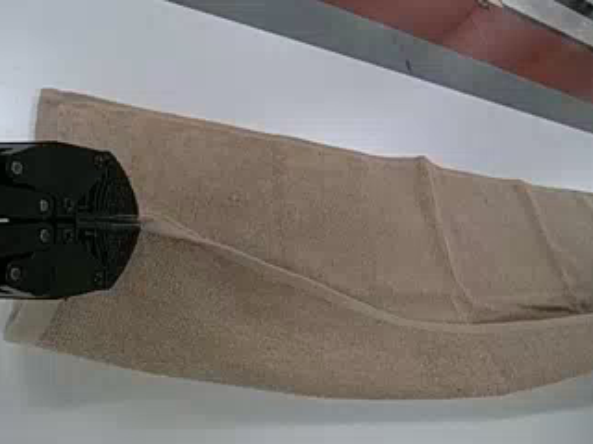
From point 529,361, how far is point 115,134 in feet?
1.539

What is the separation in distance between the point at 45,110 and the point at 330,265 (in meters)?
0.277

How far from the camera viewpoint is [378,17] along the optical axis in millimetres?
2326

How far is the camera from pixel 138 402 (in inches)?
10.34

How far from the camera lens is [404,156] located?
502 millimetres

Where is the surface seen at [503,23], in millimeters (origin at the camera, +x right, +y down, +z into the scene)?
(1599, -1550, 3183)

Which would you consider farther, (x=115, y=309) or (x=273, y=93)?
(x=273, y=93)

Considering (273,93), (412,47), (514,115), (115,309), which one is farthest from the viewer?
(412,47)

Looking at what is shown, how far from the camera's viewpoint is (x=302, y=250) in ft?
1.215

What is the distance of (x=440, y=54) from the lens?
8.064 feet

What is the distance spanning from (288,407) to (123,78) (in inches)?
12.70

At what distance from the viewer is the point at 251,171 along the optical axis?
0.380m

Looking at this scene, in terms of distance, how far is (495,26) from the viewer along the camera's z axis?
3077 millimetres

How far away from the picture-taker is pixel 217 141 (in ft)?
1.232

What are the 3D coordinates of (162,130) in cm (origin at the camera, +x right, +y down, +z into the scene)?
(-12.1, -8.3, 35.4)

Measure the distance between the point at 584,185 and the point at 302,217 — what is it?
56.1 cm

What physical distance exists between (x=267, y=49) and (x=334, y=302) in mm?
305

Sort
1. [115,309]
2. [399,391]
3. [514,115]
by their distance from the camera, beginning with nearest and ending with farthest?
1. [115,309]
2. [399,391]
3. [514,115]

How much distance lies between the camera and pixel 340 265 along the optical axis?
383mm

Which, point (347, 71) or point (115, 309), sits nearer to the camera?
point (115, 309)

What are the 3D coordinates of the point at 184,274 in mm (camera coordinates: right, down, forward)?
(-88, 41, 311)

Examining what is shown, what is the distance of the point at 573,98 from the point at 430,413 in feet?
11.636

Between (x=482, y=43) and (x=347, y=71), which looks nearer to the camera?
(x=347, y=71)
